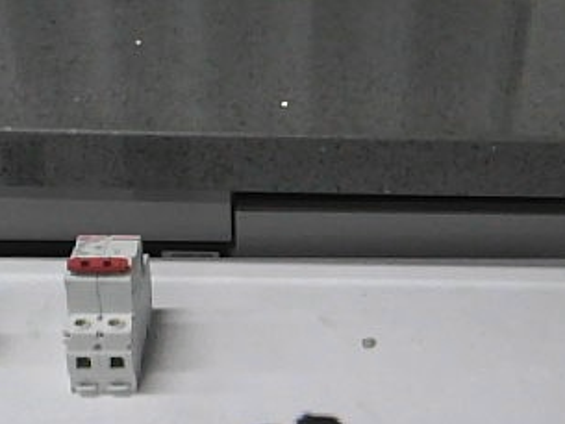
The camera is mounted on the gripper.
Between the point at x=515, y=373 and the point at x=19, y=6, the more distant from the lens is the point at x=19, y=6.
Between the point at x=251, y=24 and the point at x=138, y=323, the more distant from the lens is the point at x=251, y=24.
Between the point at x=152, y=106 and the point at x=252, y=6, the more distant from the lens is the point at x=252, y=6.
Straight-line distance, the point at x=138, y=323 to the point at x=252, y=6: 357 millimeters.
From the lens, the point at x=208, y=328 is about 542 millimeters away.
The point at x=515, y=373 and the point at x=152, y=106 are 276 millimeters apart.
